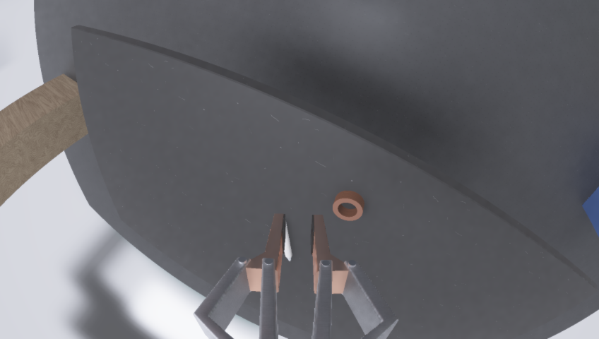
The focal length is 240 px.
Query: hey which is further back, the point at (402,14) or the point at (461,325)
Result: the point at (402,14)
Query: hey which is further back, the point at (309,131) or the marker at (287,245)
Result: the marker at (287,245)
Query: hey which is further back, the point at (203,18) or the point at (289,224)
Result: the point at (203,18)
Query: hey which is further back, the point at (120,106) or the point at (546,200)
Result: the point at (546,200)
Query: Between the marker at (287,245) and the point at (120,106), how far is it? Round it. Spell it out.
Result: fifty-three centimetres
